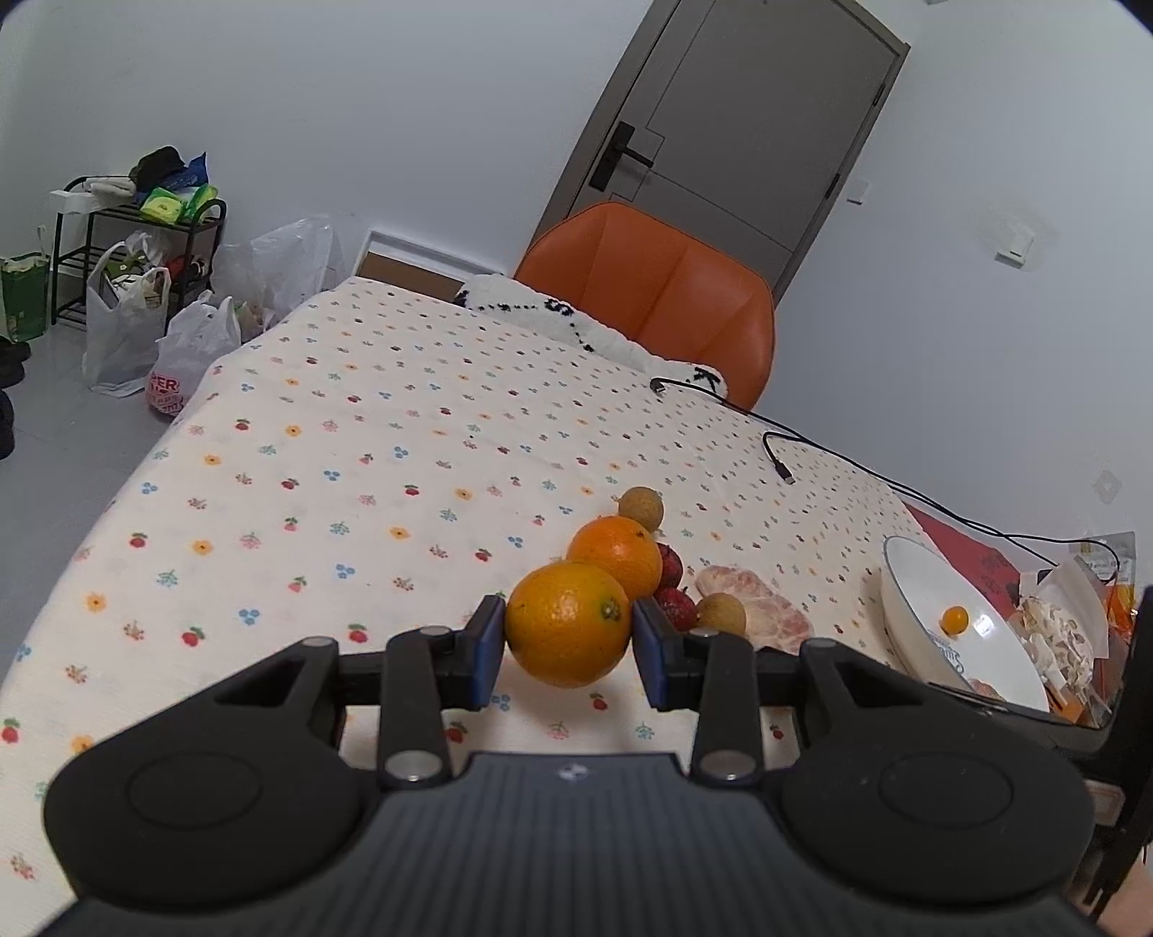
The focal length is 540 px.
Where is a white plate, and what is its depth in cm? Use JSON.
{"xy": [919, 584], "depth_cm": 38.2}
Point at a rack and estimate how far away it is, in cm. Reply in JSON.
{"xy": [186, 281], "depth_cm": 122.4}
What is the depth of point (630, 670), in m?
0.206
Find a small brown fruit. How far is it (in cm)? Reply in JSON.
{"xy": [646, 499], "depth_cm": 28.3}
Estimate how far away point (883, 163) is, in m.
1.333
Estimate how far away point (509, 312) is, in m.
0.810
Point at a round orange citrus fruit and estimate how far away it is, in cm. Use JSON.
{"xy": [614, 545], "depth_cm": 21.7}
